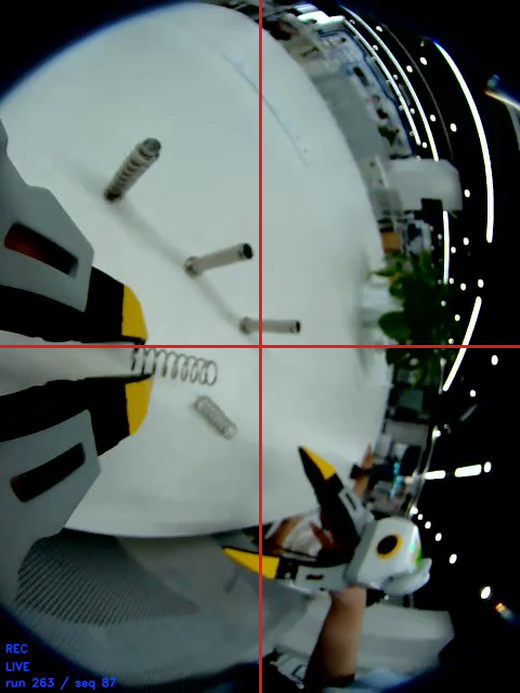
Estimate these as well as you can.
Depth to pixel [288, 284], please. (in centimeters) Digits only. 27.9
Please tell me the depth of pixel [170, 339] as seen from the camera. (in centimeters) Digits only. 16.2
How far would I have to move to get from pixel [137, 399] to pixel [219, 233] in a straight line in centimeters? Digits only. 16.0
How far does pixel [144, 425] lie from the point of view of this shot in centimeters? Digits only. 14.8
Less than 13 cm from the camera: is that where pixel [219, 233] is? no
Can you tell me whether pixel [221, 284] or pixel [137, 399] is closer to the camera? pixel [137, 399]
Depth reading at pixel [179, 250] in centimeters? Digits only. 15.7
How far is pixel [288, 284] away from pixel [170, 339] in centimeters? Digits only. 17.5
